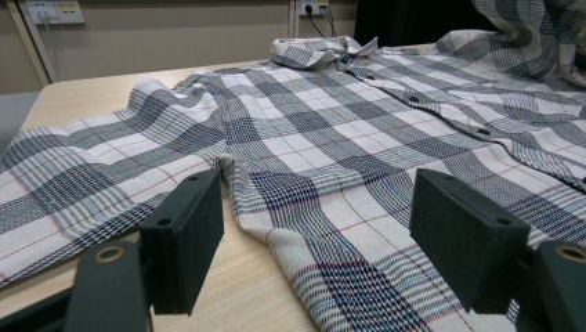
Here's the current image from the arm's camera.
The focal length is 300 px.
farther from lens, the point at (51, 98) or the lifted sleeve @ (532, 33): the lifted sleeve @ (532, 33)
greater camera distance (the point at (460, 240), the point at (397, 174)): the point at (397, 174)
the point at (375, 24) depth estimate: 159.4 centimetres
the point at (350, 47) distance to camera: 47.0 centimetres
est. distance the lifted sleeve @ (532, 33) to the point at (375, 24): 131.5 centimetres
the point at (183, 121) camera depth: 27.2 centimetres
